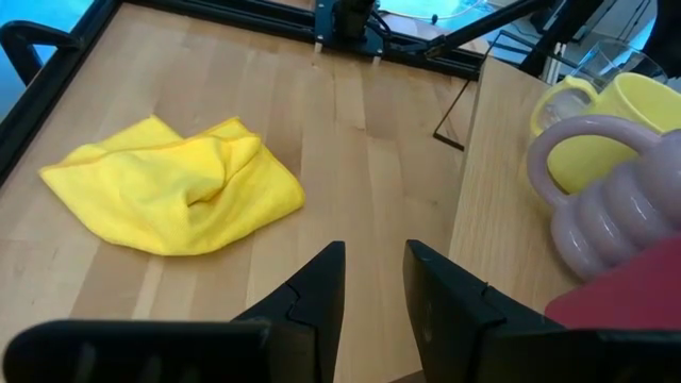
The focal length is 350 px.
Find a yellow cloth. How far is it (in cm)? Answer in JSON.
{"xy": [175, 186], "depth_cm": 33.3}
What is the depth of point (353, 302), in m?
0.362
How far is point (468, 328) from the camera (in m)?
0.062
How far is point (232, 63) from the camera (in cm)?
52.3
